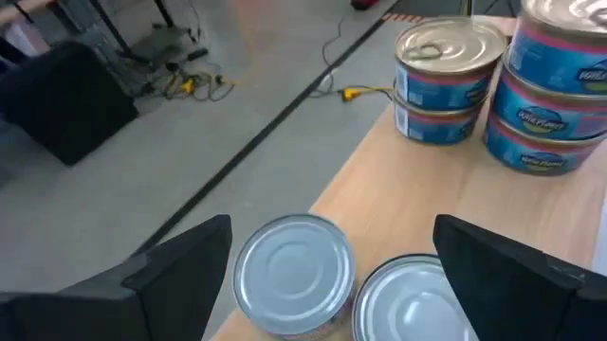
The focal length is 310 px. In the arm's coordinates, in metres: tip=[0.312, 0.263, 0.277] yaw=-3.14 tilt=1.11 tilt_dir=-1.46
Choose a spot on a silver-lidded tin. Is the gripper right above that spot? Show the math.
Silver-lidded tin: at (408, 308)
Where the gripper would land: (359, 314)
Error right in the picture ≈ 0.027 m
Error up in the picture ≈ 0.001 m
Picture right, in the arm's axes = (cos(yaw), sin(yaw)) = (cos(-3.14), sin(-3.14)) = (-1.000, -0.002)
Picture up, in the arm's axes = (-sin(yaw), cos(yaw)) = (0.002, -1.000)
Move = error right × picture right + error up × picture up = 0.027 × (-1.000, -0.002) + 0.001 × (0.002, -1.000) = (-0.027, -0.001) m
Goal = tip + move = (0.312, 0.263) + (-0.027, -0.001) = (0.285, 0.262) m
Length of the move = √((-0.027)² + (-0.001)²) = 0.027 m
Lined up (within 0.02 m)? 0.027 ≥ 0.02, so no
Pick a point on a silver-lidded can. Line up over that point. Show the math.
Silver-lidded can: at (294, 278)
Where the gripper would land: (359, 314)
Error right in the picture ≈ -0.038 m
Error up in the picture ≈ 0.024 m
Picture right, in the arm's axes = (cos(yaw), sin(yaw)) = (cos(-3.14), sin(-3.14)) = (-1.000, -0.002)
Picture up, in the arm's axes = (-sin(yaw), cos(yaw)) = (0.002, -1.000)
Move = error right × picture right + error up × picture up = -0.038 × (-1.000, -0.002) + 0.024 × (0.002, -1.000) = (0.038, -0.024) m
Goal = tip + move = (0.312, 0.263) + (0.038, -0.024) = (0.350, 0.239) m
Length of the move = √(0.038² + (-0.024)²) = 0.045 m
Lined up to begin with (within 0.02 m)? 0.045 ≥ 0.02, so no
